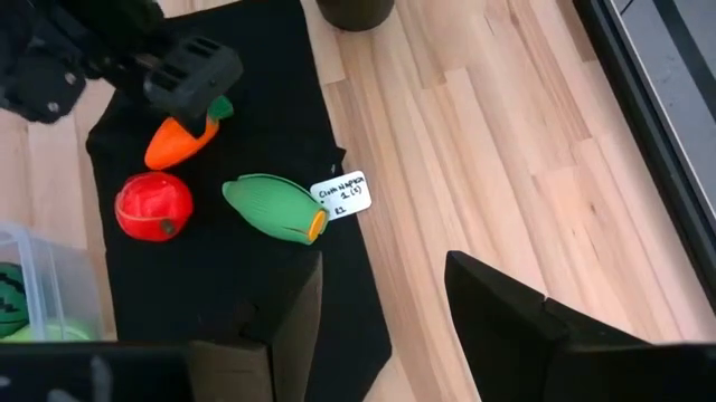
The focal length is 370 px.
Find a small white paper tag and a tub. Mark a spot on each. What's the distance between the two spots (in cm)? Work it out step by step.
Small white paper tag: pixel (340, 194), depth ≈ 32.8 cm
Tub: pixel (27, 284), depth ≈ 25.2 cm
Gap across the image ≈ 22.5 cm
Depth gap = 32.8 − 25.2 = 7.6 cm
Distance = √(gap across the image² + depth gap²) = √(22.5² + 7.6²) = 23.7 cm
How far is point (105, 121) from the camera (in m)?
0.35
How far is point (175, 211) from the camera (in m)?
0.30
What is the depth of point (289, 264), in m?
0.32
